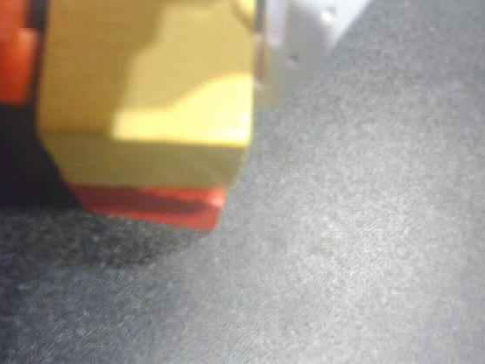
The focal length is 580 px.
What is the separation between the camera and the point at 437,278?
99 mm

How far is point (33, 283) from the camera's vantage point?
0.095 m

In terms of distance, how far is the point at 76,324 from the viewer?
9.4cm

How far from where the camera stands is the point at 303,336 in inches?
3.78

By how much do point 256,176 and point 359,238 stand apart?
2.1 centimetres

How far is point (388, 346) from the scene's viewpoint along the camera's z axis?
0.096m

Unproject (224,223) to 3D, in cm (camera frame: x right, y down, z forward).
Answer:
(-0.3, 0.7, 10.0)

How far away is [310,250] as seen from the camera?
9.9 centimetres

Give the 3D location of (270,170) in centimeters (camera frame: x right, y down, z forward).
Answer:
(0.5, -0.2, 10.2)

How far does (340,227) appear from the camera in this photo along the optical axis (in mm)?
101

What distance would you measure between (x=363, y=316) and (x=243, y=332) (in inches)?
0.82

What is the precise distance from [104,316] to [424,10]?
0.084 m

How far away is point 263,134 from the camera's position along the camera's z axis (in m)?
0.104

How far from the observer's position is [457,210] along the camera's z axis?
0.335 ft

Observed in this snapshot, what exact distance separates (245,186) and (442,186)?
0.118ft

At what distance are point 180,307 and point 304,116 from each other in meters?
0.041

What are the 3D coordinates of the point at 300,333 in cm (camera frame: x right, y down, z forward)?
(1.0, 2.6, 9.6)
